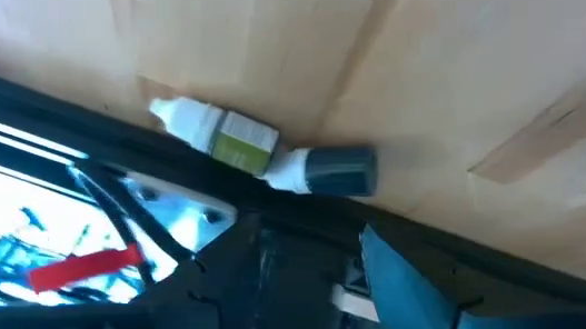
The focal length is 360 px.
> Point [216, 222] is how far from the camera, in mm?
It's 159 millimeters away.
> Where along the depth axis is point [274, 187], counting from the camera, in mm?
I'd say 160 millimeters.
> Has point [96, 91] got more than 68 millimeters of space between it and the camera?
Yes
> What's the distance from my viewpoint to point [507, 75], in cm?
About 9.9 centimeters.
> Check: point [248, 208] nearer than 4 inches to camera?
No
